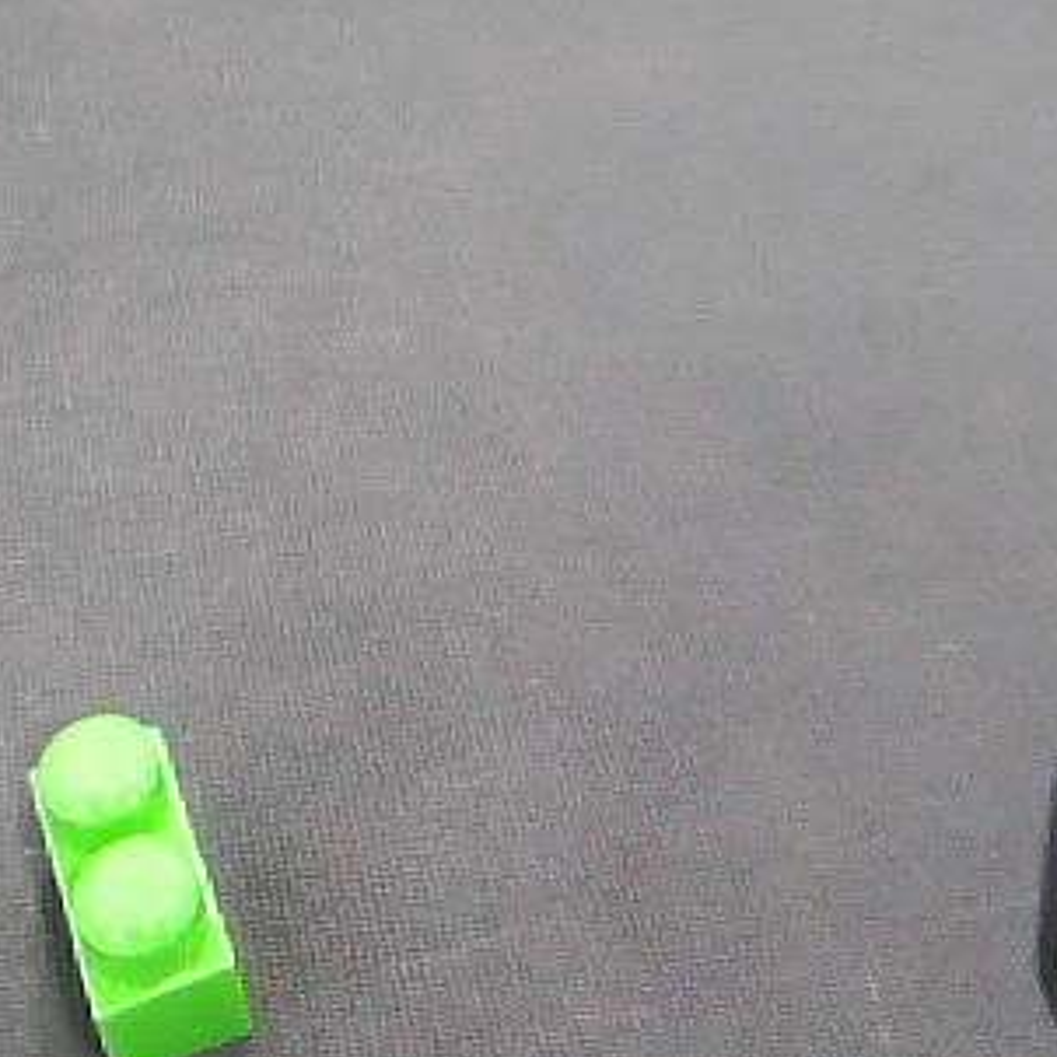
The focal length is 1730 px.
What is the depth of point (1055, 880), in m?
0.113
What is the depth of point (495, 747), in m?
0.446
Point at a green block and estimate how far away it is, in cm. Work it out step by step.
Position in the image: (159, 960)
Opposite edges: (77, 725), (187, 1054)
Size in the image = √((187 - 77)² + (1054 - 725)²) = 347 px
True size ≈ 7.7 cm
Depth = focal length × true size / size in the image = 1730 × 7.7 / 347 = 38.4 cm
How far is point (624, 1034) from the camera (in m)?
0.396
